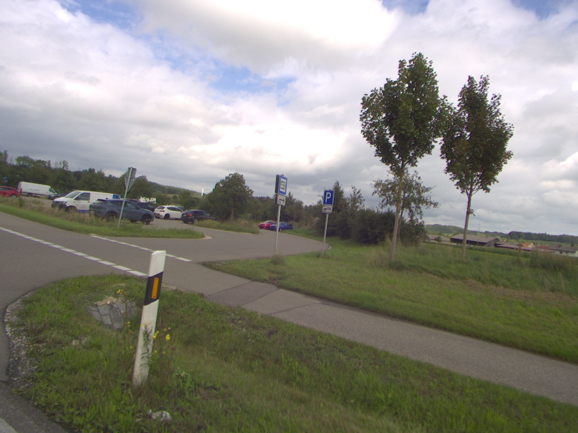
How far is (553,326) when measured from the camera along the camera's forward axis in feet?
24.0

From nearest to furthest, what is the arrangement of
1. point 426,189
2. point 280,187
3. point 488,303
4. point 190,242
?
point 488,303, point 280,187, point 190,242, point 426,189

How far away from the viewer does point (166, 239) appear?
17101 millimetres

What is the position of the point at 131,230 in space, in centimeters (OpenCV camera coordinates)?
(-786, 68, 1784)

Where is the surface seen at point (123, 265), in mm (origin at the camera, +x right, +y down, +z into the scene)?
(-4169, 1173, 8949)

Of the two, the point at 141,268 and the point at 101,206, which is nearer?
the point at 141,268

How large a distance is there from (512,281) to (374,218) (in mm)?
15131

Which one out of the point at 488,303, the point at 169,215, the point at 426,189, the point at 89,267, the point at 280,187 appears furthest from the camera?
the point at 169,215

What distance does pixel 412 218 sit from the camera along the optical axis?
80.5 ft

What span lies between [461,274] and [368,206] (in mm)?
17827

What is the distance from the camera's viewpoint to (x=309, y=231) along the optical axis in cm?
4573

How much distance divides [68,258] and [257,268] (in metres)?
4.94

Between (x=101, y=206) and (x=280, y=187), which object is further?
(x=101, y=206)

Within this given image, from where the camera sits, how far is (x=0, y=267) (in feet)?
22.2

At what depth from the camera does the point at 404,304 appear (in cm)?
806

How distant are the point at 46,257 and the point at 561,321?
11872mm

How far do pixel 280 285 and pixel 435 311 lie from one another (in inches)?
148

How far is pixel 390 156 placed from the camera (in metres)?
12.0

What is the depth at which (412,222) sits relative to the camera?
855 inches

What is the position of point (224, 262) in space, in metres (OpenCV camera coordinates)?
(-2.09, 1.44, 11.45)

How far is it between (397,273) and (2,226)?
15.1 m

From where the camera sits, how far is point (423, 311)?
773 cm

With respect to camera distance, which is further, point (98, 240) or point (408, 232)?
point (408, 232)
